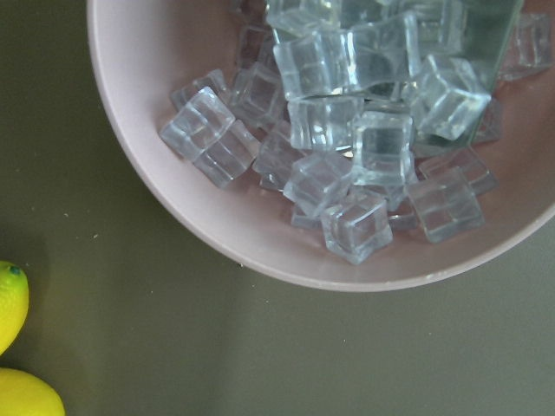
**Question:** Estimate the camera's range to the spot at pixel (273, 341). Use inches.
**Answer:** It's roughly 10.5 inches from the lens.

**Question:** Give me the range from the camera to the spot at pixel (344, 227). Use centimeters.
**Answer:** Somewhere near 17.1 centimeters.

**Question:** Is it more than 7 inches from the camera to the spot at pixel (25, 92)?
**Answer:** yes

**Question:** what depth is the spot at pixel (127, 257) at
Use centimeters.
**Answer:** 26.7 centimeters.

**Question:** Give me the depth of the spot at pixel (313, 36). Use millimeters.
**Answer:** About 152 millimeters from the camera.

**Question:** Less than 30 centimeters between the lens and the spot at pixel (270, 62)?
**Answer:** yes

